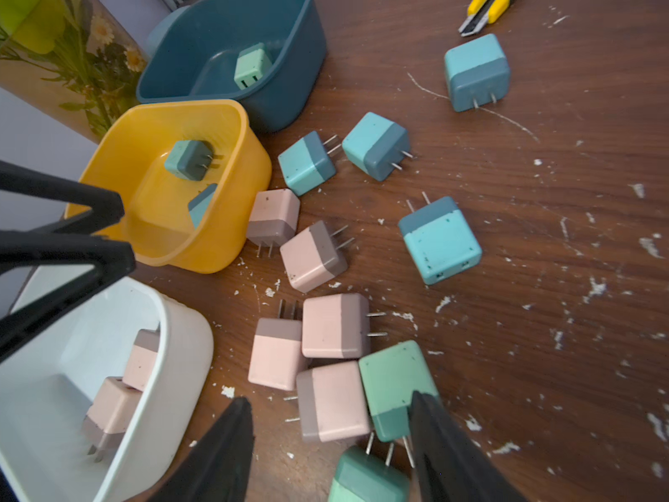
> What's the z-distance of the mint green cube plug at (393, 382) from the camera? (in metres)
0.179 m.
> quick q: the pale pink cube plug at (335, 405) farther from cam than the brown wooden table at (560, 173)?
No.
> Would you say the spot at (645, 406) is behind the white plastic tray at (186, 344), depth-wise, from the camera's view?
No.
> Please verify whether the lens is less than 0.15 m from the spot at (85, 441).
No.
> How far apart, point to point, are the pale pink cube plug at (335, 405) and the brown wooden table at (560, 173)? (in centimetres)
22.8 cm.
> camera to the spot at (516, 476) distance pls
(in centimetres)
16.4 cm.
